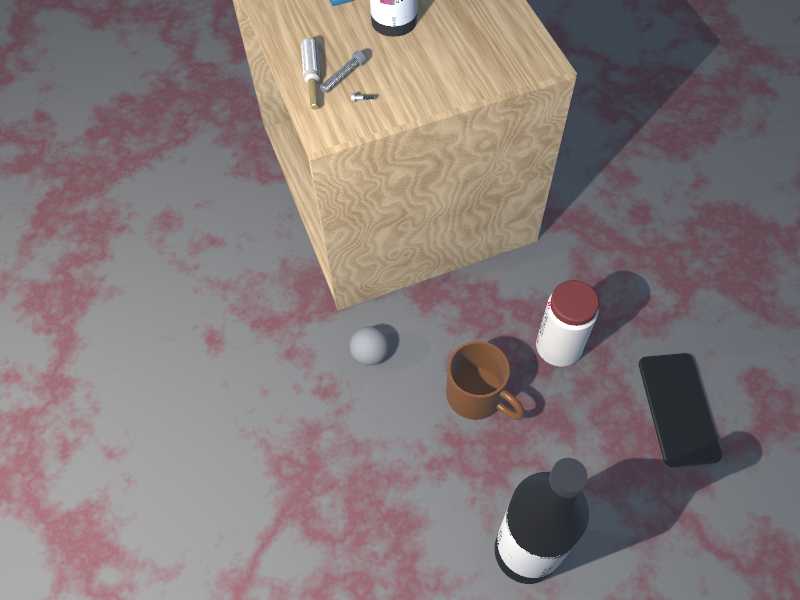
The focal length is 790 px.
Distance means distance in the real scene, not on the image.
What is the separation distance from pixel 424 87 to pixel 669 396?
1.648 feet

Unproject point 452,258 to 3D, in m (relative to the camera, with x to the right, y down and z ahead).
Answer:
(0.073, -0.058, 1.091)

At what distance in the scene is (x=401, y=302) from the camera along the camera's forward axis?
3.594 feet

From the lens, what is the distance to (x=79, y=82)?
4.311 ft

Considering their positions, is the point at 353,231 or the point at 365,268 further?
the point at 365,268

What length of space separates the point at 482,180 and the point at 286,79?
26.2 centimetres

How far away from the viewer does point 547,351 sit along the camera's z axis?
1018 mm

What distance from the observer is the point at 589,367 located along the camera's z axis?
104.2 cm

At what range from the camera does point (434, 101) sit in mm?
847

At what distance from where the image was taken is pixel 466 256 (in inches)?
43.33

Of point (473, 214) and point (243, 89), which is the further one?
point (243, 89)

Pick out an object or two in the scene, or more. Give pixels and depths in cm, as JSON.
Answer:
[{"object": "bolt", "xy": [344, 71], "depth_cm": 85.6}, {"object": "bottle", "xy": [543, 522], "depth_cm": 72.7}]

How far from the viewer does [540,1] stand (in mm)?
1389

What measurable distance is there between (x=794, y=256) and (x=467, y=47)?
0.58m

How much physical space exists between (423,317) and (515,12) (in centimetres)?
40.9

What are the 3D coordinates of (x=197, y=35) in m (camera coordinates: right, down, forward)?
(-0.351, -0.459, 1.364)

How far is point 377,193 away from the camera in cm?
90.1

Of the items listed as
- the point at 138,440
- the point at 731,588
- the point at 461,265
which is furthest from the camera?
the point at 461,265
